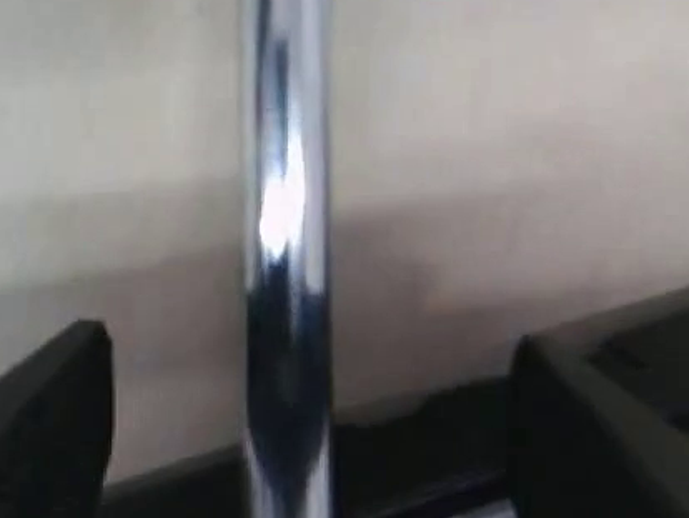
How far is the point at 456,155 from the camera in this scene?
0.489 ft

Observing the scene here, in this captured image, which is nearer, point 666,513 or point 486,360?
point 666,513

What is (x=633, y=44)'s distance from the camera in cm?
15.0

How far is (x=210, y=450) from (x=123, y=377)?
2.5 cm

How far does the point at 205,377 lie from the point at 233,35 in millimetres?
63

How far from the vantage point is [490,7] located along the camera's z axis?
0.139 metres

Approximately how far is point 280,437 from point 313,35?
0.178 ft

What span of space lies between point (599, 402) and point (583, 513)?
0.012 meters

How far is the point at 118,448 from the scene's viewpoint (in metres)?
0.152

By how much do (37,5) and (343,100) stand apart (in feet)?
0.168

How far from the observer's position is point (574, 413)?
0.099 m

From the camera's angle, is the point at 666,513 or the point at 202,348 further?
the point at 202,348

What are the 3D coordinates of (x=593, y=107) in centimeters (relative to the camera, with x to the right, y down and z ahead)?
(4.6, -2.8, 15.3)

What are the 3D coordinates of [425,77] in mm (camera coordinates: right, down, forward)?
(14, -31, 141)

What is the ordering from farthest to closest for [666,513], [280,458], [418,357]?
1. [418,357]
2. [280,458]
3. [666,513]

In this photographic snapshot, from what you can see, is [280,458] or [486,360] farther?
[486,360]

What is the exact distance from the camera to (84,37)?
0.395 feet

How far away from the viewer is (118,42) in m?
0.123

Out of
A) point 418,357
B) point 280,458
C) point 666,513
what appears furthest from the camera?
point 418,357

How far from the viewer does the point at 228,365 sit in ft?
0.500

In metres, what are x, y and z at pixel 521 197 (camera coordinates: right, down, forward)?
(0.033, -0.012, 0.157)

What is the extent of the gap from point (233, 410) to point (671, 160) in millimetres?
97

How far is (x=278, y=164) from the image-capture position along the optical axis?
107mm
